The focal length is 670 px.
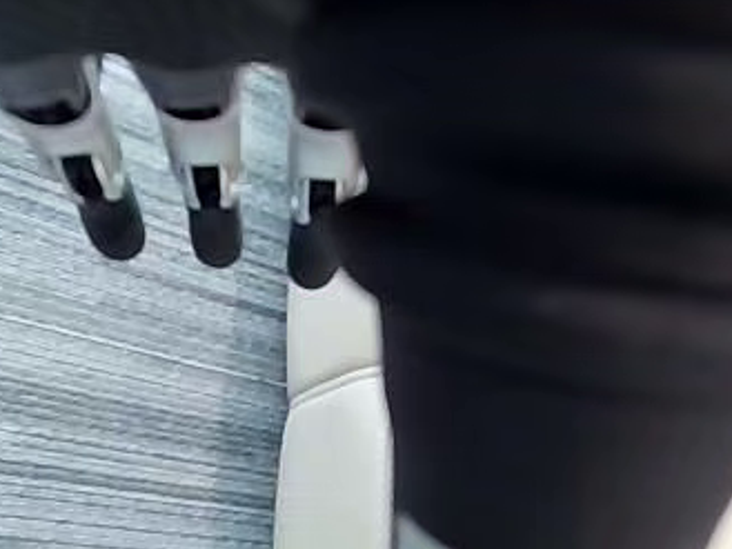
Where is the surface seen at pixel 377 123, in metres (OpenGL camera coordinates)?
(0.001, 0.012, -0.058)

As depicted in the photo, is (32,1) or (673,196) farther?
(32,1)

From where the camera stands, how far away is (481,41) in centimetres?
5.1

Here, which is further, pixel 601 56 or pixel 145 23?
pixel 145 23

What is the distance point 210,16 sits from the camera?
0.069m

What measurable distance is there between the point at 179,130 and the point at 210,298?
46.4 cm

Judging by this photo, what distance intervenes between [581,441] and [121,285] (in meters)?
0.544

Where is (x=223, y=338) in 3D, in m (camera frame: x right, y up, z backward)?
(-0.127, -0.057, -0.587)

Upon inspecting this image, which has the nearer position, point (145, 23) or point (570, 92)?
point (570, 92)

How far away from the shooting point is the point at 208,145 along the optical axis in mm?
151

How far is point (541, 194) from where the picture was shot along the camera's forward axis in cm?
5.2

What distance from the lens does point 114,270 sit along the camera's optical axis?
55.5 centimetres

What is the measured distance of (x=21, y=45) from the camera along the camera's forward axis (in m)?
0.079

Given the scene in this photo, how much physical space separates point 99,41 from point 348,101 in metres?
0.035

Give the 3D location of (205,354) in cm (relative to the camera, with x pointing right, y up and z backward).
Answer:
(-13.9, -6.9, -57.0)

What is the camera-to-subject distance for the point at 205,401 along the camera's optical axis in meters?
0.552

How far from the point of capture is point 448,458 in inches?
2.34

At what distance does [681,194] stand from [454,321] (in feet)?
0.058

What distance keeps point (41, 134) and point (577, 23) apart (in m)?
0.113

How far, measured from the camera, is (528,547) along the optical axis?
5.8 centimetres
